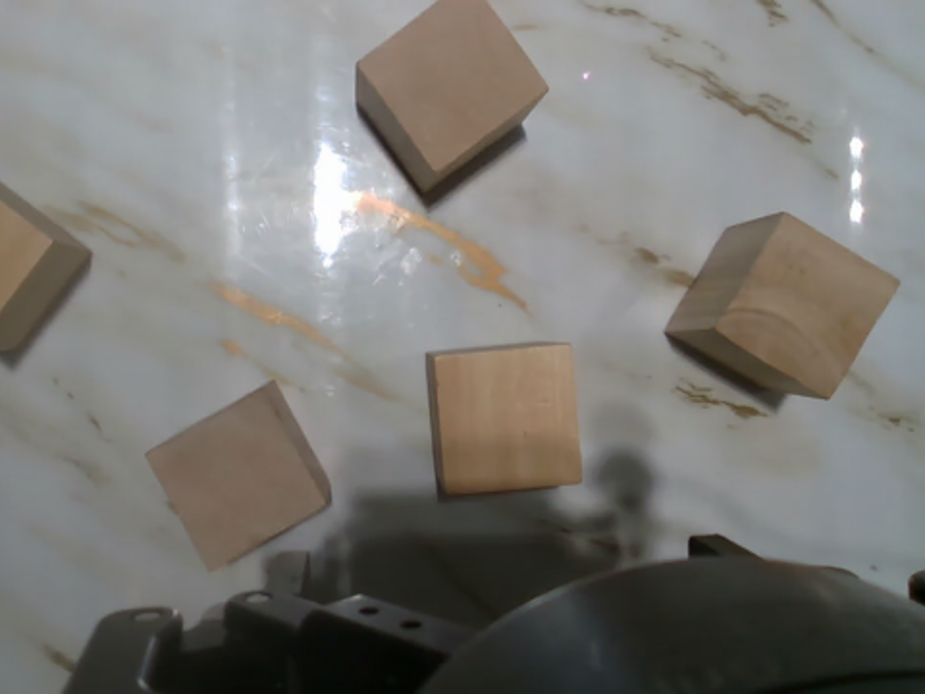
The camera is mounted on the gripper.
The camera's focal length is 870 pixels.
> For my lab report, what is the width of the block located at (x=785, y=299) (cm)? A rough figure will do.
8
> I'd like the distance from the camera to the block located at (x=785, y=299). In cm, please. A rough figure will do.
37
